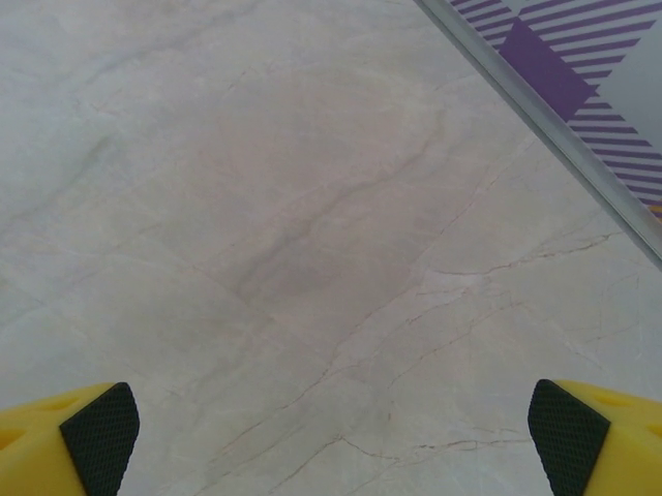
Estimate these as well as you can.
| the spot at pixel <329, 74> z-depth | 26.9 cm. |
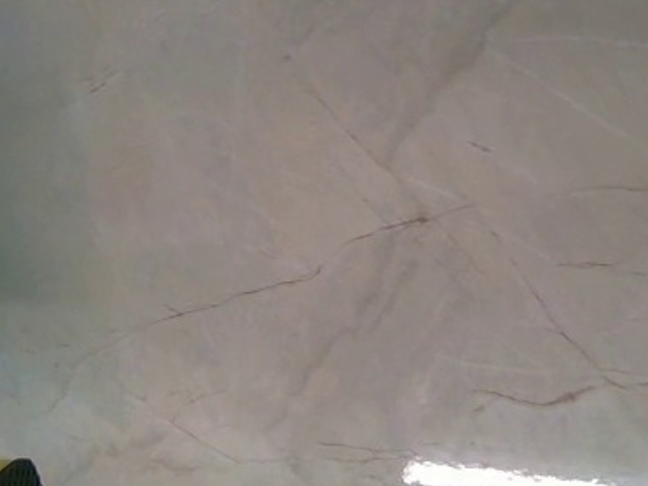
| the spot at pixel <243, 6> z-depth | 19.1 cm. |
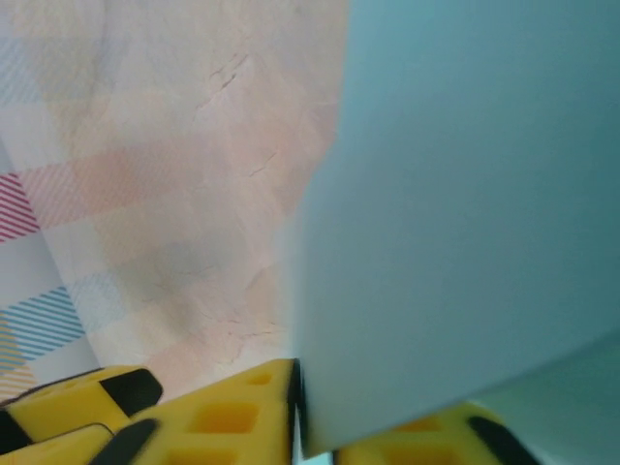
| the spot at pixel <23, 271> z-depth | 51.8 cm. |
